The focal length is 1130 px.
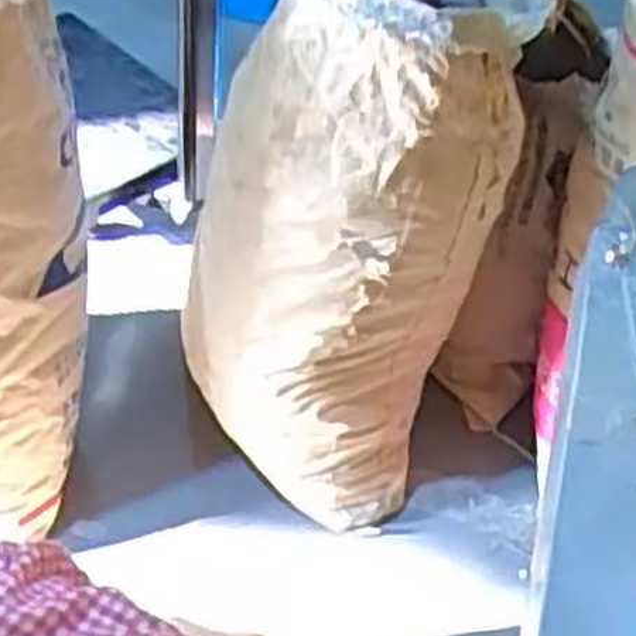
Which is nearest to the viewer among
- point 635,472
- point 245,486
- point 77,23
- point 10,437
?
point 635,472

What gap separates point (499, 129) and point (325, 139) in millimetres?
181

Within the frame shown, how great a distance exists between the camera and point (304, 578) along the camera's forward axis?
1380mm

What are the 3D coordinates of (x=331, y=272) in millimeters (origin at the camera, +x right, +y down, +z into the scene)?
(15, -48, 1192)

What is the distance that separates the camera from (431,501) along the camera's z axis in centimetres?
144.5

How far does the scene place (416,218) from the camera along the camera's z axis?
3.794 feet

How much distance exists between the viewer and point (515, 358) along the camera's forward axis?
1588 mm

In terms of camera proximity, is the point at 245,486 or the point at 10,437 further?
the point at 245,486

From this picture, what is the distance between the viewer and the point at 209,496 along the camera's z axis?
1.385 metres

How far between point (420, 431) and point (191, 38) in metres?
0.613

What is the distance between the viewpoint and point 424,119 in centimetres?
108.5

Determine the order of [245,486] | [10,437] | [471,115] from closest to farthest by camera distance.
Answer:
1. [471,115]
2. [10,437]
3. [245,486]

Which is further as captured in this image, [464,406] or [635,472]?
[464,406]

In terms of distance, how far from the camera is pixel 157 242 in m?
1.708

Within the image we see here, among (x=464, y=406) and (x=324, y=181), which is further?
(x=464, y=406)

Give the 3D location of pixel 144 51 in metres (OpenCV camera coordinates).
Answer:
(-0.257, -0.396, 1.709)

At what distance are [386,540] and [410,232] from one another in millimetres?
421

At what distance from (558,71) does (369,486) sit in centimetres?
56.8

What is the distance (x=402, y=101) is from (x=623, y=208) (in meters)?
0.544

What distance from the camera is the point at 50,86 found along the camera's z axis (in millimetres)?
1113

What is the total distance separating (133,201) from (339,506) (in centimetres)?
60.4

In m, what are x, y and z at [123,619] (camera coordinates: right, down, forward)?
(-0.060, 0.094, 0.350)

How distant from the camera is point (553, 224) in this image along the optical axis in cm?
144.6
